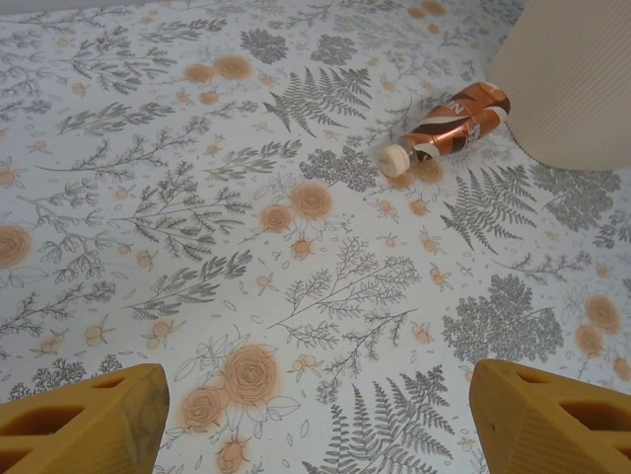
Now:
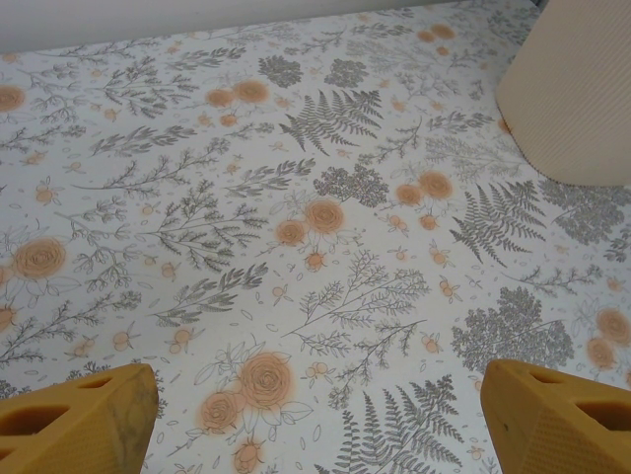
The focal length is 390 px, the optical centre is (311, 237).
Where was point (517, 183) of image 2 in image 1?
[508, 167]
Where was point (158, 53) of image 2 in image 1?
[130, 23]
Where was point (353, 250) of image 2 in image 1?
[341, 237]
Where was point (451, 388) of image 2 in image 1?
[441, 379]
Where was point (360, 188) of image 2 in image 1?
[348, 171]
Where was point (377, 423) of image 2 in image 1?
[366, 416]
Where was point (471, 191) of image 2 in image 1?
[462, 175]
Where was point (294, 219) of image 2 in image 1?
[279, 204]
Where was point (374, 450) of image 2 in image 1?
[363, 445]
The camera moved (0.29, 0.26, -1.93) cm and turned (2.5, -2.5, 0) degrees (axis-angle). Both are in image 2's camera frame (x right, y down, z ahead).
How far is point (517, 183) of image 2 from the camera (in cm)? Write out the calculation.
In image 1: (508, 167)
Lens distortion: small
With the camera's turn undone = (508, 167) rotated by (-2.5, 2.5, 0) degrees = (528, 183)
Disparity in x = 528 - 517 = 11 px
Pixels from centre = 528 - 311 = 217 px
Depth = (focal length × move right - pixels from centre × move ahead) / disparity = (390 × 0.29 - 217 × (-1.93)) / 11 = (113.1 - (-418.81)) / 11 = 531.91 / 11 = 48.4 cm
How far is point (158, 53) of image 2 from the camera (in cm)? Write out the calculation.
In image 1: (130, 23)
Lens distortion: small
With the camera's turn undone = (130, 23) rotated by (-2.5, 2.5, 0) degrees = (154, 48)
Disparity in y = 48 - 53 = -5 px, too small to triangulate
Depth ≈ 48.4 cm
